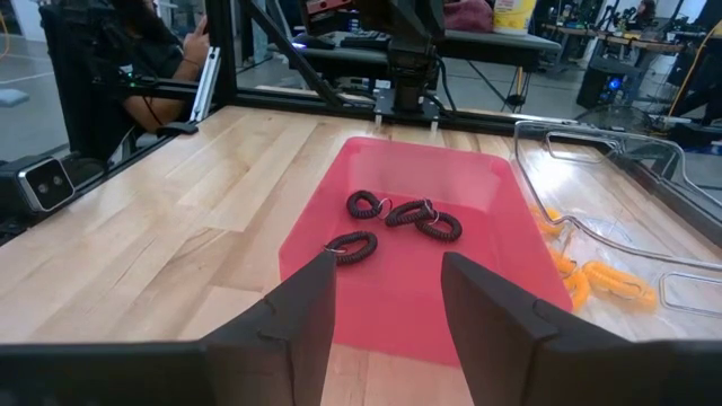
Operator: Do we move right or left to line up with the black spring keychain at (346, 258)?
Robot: left
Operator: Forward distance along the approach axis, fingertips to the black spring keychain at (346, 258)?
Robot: approx. 20.1 centimetres
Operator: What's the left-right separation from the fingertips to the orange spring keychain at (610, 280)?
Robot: right: 21.7 centimetres
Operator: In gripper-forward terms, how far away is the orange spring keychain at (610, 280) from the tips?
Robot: approx. 18.7 centimetres
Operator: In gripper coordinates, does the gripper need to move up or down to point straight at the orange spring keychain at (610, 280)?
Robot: down
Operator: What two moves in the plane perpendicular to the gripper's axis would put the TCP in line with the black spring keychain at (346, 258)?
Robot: left: 2.2 centimetres, down: 10.8 centimetres
